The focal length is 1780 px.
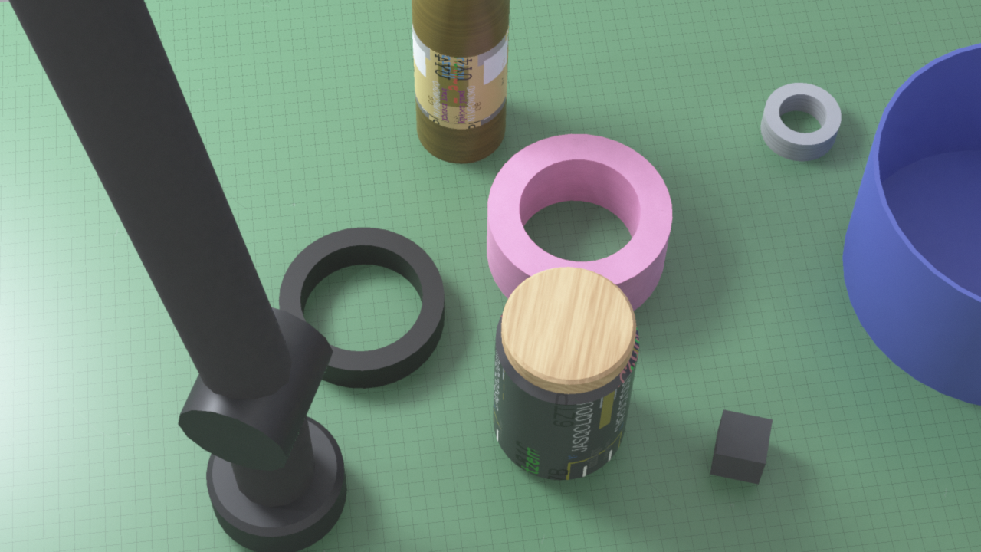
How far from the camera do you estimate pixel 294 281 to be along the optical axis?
1.111m

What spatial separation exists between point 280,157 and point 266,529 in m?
0.282

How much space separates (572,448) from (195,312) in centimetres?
27.9

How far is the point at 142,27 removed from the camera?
696mm

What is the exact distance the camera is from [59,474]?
3.506ft

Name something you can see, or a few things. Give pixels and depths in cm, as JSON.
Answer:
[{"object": "jar", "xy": [564, 372], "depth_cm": 96.5}, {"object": "cube", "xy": [741, 447], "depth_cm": 105.1}]

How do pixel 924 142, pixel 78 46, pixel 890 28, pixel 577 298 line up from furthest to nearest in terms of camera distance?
pixel 890 28, pixel 924 142, pixel 577 298, pixel 78 46

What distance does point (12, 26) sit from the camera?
1240 millimetres

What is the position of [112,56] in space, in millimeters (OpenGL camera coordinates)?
(-146, 85, -688)

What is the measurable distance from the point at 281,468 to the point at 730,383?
0.294 metres

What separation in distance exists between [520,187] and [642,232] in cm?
8.2

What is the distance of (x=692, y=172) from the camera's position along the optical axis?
1185 mm

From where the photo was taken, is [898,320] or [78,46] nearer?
[78,46]

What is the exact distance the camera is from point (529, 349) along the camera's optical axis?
0.972 metres

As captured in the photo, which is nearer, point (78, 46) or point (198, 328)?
point (78, 46)

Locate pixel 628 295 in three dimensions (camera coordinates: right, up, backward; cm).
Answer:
(8.6, -1.2, -110.6)

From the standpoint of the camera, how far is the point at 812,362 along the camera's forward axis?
1.114m

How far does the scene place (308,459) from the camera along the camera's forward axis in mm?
1004
